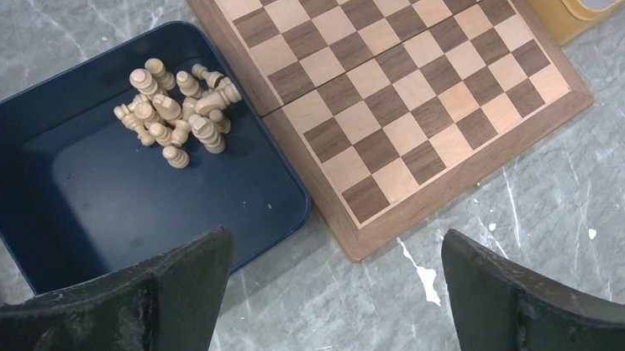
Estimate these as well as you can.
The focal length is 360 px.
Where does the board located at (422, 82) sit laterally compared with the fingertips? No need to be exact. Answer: 7 cm right
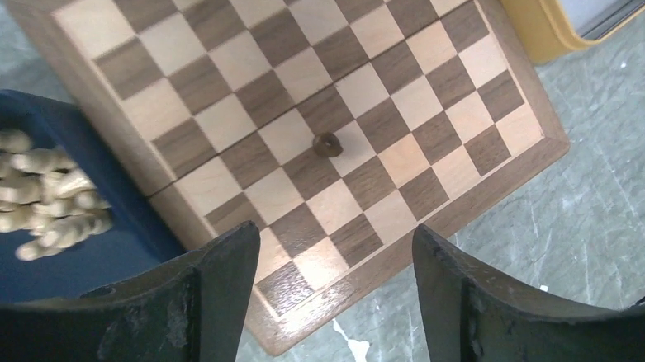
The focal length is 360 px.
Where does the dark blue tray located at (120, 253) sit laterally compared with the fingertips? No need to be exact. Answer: 16 cm left
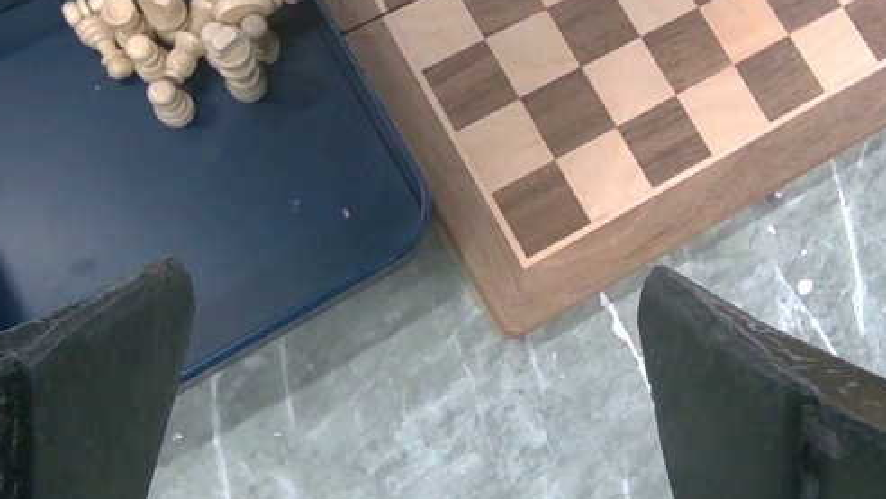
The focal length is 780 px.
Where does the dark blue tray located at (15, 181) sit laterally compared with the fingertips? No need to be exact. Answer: 18 cm left
